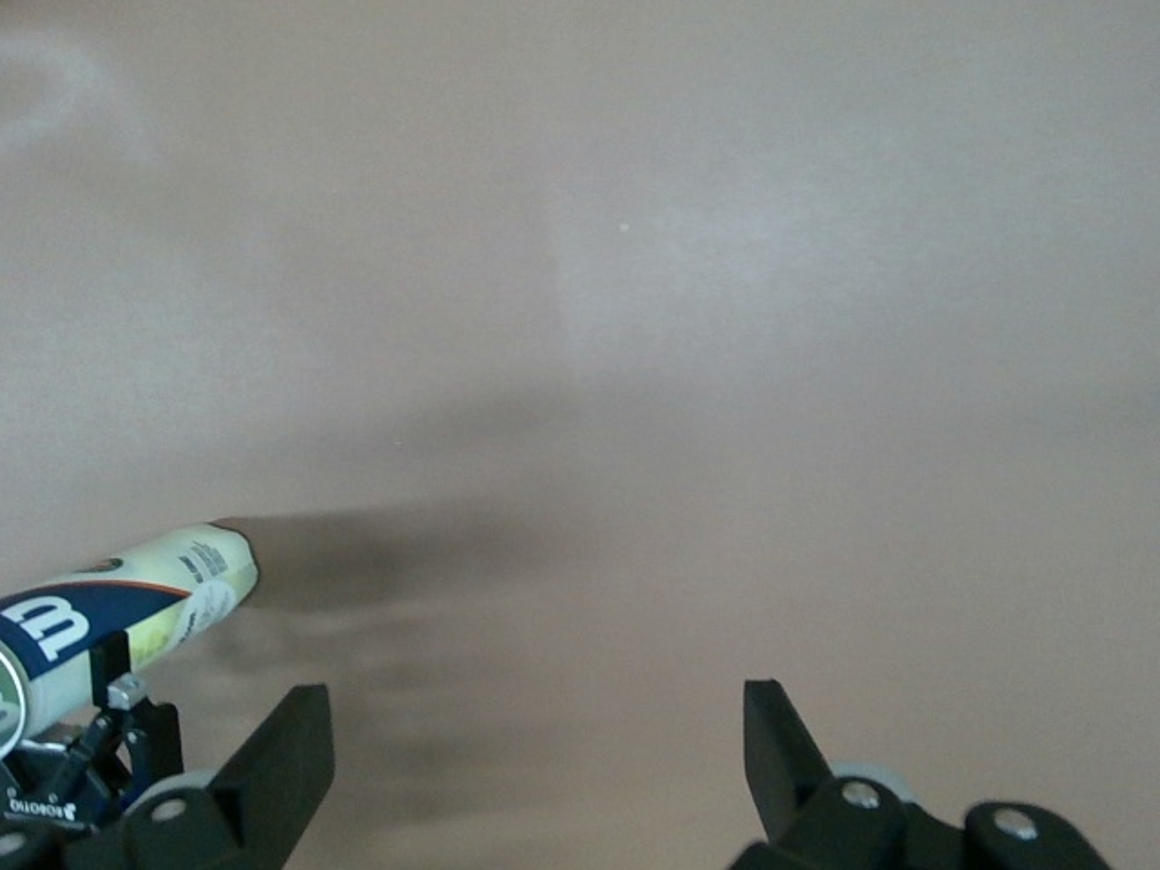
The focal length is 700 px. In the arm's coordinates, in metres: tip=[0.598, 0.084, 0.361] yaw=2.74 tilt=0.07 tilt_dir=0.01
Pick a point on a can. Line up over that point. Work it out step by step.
Can: pixel (136, 608)
Going straight down, the gripper lands at: (596, 447)
Error right in the picture ≈ -0.275 m
Error up in the picture ≈ -0.077 m
Picture right, in the arm's axes = (cos(yaw), sin(yaw)) = (cos(2.74), sin(2.74)) = (-0.920, 0.391)
Picture up, in the arm's axes = (-sin(yaw), cos(yaw)) = (-0.391, -0.920)
Move = error right × picture right + error up × picture up = -0.275 × (-0.920, 0.391) + (-0.077) × (-0.391, -0.920) = (0.283, -0.037) m
Target = tip + move = (0.598, 0.084) + (0.283, -0.037) = (0.881, 0.047) m
Length of the move = √(0.283² + (-0.037)²) = 0.285 m
Lined up before moving (within 0.02 m)? 0.285 ≥ 0.02, so no
